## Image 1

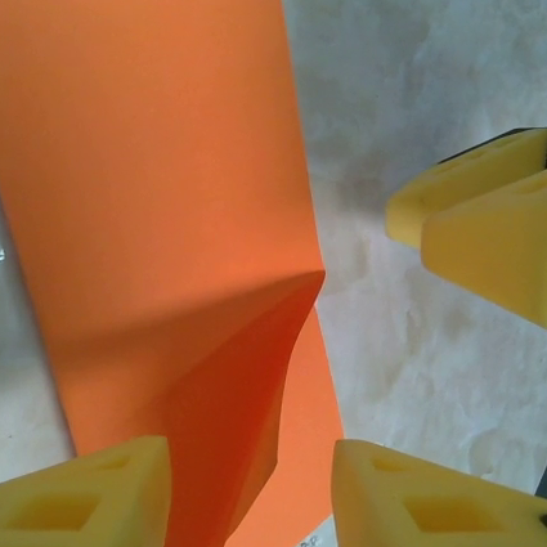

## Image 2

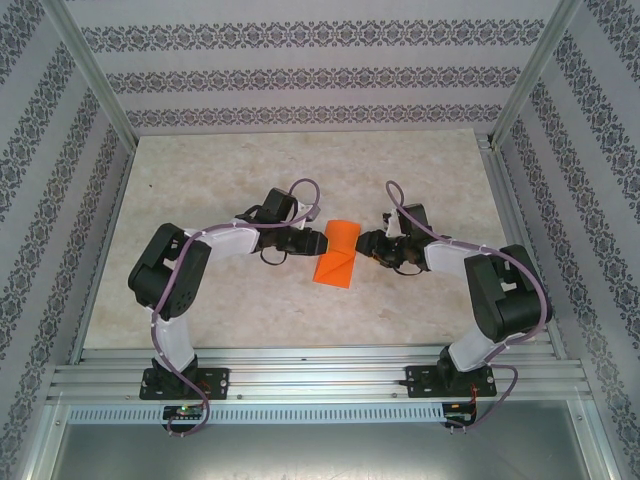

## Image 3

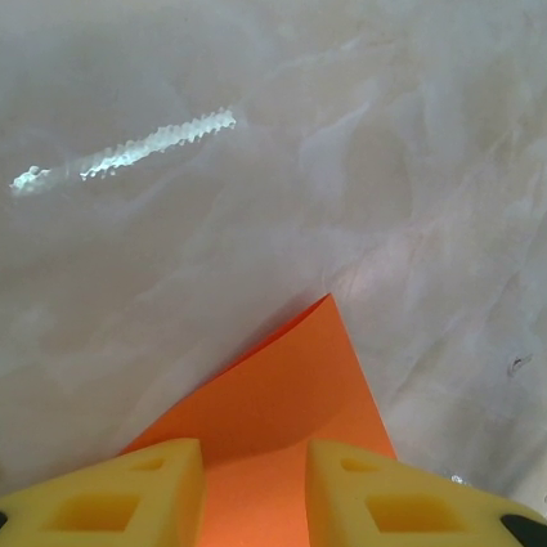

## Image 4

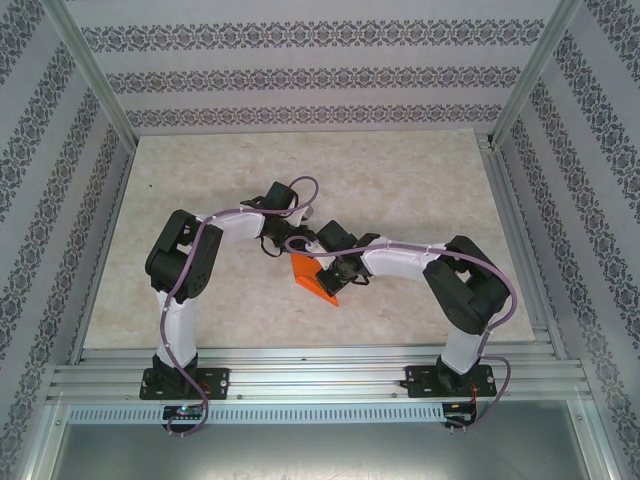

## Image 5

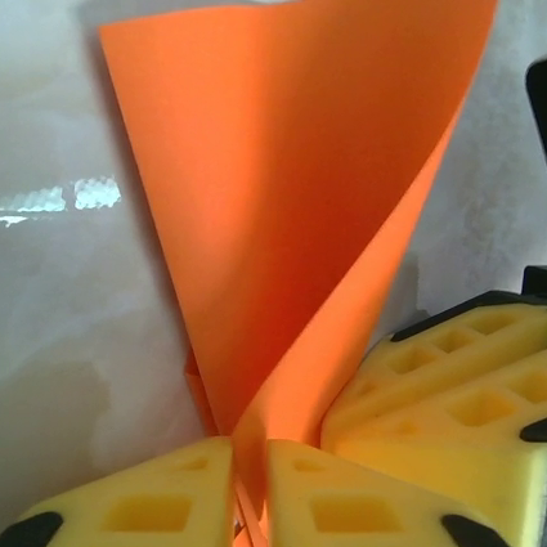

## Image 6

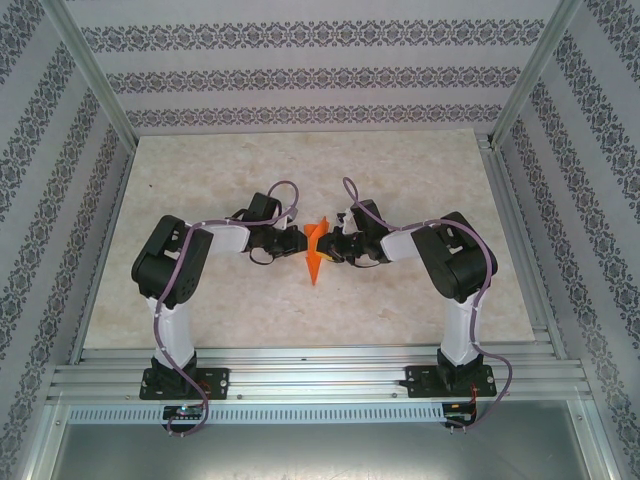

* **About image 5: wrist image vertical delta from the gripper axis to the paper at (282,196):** Up: 4.4 cm
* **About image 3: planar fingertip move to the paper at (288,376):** Right: 0.7 cm, up: 0.9 cm
